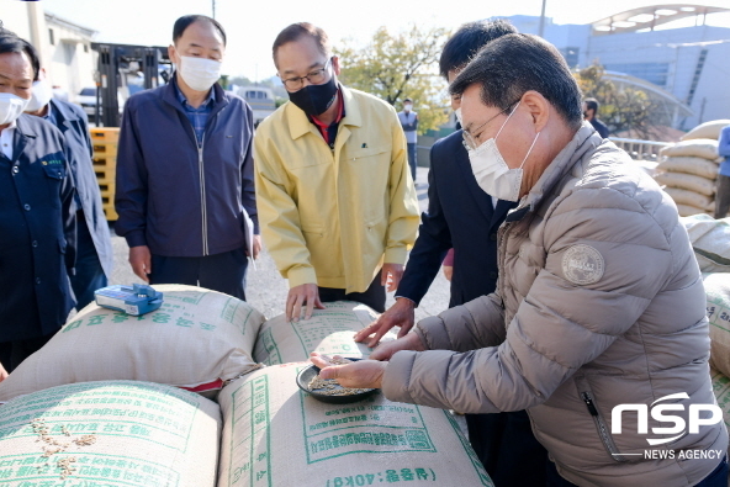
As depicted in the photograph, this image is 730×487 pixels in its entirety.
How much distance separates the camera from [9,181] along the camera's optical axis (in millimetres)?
2291

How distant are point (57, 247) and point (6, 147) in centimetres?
46

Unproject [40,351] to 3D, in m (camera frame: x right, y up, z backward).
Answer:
(-1.12, -0.38, -1.92)

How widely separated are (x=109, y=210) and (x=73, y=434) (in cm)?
679

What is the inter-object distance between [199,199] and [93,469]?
1.68 meters

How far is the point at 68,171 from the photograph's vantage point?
8.43 ft

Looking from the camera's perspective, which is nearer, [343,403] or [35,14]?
[343,403]

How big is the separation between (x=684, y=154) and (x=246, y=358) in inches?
216

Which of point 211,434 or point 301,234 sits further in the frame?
point 301,234

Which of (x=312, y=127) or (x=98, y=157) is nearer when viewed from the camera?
(x=312, y=127)

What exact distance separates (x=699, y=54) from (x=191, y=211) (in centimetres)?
3599

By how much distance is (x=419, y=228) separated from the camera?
238 centimetres

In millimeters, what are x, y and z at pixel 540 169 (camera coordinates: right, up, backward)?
(403, 170, -1274)

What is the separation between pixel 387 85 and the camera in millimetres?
17287

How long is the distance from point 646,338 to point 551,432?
333 mm

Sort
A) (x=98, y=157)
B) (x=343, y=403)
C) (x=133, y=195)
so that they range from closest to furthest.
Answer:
(x=343, y=403)
(x=133, y=195)
(x=98, y=157)

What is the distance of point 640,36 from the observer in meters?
36.3

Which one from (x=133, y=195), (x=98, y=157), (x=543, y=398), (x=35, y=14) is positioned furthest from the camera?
(x=35, y=14)

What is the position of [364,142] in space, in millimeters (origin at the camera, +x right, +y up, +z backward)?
(-3, 441, -2422)

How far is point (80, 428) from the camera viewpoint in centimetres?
143

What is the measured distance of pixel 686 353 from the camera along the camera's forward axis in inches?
45.1

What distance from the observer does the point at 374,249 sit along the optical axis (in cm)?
248

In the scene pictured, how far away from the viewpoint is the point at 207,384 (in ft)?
6.33
